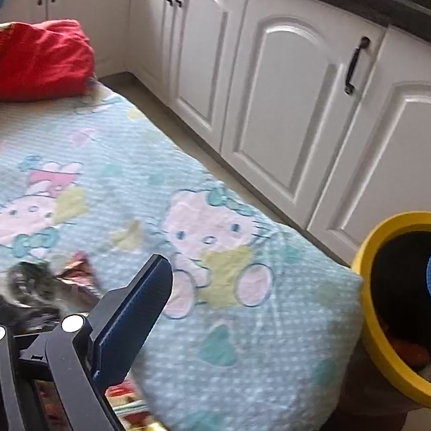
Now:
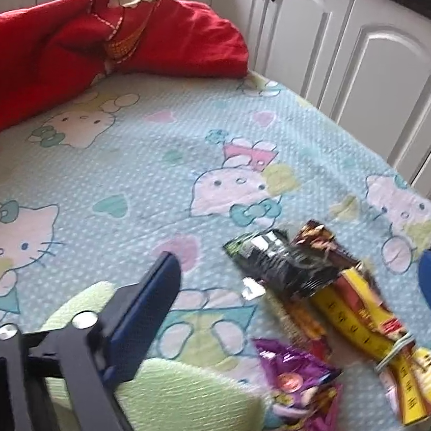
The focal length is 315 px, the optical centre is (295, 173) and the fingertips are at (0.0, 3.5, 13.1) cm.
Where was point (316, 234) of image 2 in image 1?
[74, 268]
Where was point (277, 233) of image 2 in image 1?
[30, 267]
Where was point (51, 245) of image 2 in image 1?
out of view
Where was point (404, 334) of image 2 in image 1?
[132, 401]
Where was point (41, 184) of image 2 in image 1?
out of view
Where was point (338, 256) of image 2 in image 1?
[86, 294]
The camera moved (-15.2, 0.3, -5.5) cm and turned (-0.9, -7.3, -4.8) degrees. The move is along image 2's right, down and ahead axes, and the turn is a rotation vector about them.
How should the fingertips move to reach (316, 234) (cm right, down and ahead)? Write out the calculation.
Match in image 1: (74, 268)
Lens distortion: too large to triangulate
Depth by eye ≈ 24.5 cm
Right of the camera = (x − centre x) × depth / focal length = (316 − 295) × 24.5 / 315 = 1.6 cm
Down from the camera = (y − centre y) × depth / focal length = (234 − 173) × 24.5 / 315 = 4.7 cm
Offset = (right, down, depth) − fingertips = (1.6, 4.7, 24.5) − (0.0, 3.5, 13.1) = (1.6, 1.2, 11.4) cm
Between the fingers? no
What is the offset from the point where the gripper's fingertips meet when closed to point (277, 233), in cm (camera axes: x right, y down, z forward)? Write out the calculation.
Match in image 1: (30, 267)
Lens distortion: too large to triangulate
Depth by eye ≈ 22.3 cm
Right of the camera = (x − centre x) × depth / focal length = (277 − 295) × 22.3 / 315 = -1.3 cm
Down from the camera = (y − centre y) × depth / focal length = (233 − 173) × 22.3 / 315 = 4.2 cm
Offset = (right, down, depth) − fingertips = (-1.3, 4.2, 22.3) − (0.0, 3.5, 13.1) = (-1.3, 0.7, 9.2) cm
Between the fingers? no
